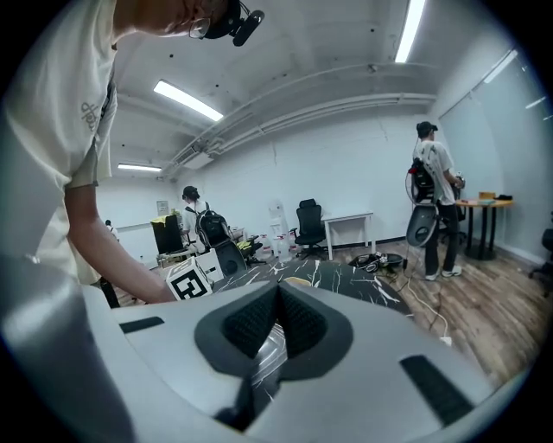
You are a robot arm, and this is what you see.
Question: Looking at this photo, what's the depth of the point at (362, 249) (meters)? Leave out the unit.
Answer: 2.19

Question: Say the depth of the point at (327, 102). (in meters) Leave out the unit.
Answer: 1.72

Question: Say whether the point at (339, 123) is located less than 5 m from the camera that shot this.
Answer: Yes

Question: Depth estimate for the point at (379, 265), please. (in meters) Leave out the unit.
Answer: 1.37

